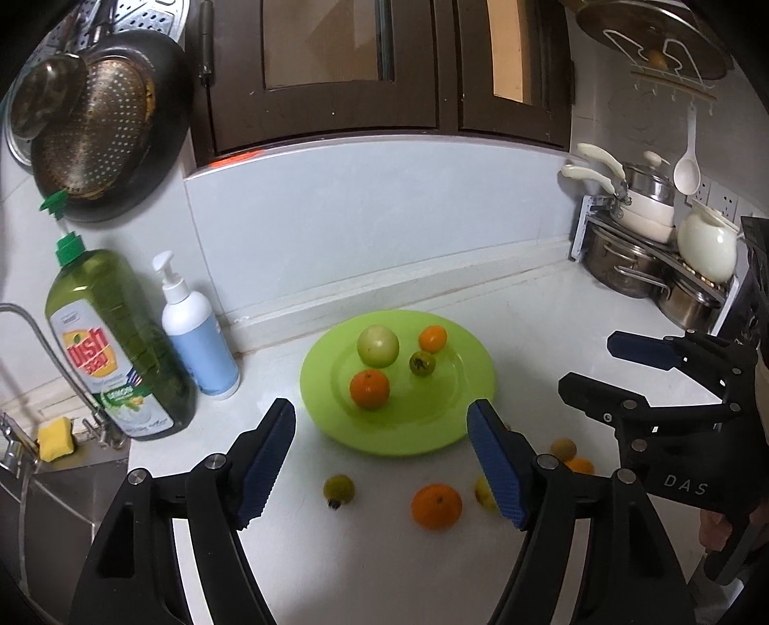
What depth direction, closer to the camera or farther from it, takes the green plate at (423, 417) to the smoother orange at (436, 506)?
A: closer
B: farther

A: closer

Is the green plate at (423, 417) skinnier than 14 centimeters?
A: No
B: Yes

A: No

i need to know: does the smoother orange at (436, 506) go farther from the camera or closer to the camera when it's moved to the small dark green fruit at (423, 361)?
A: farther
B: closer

A: farther

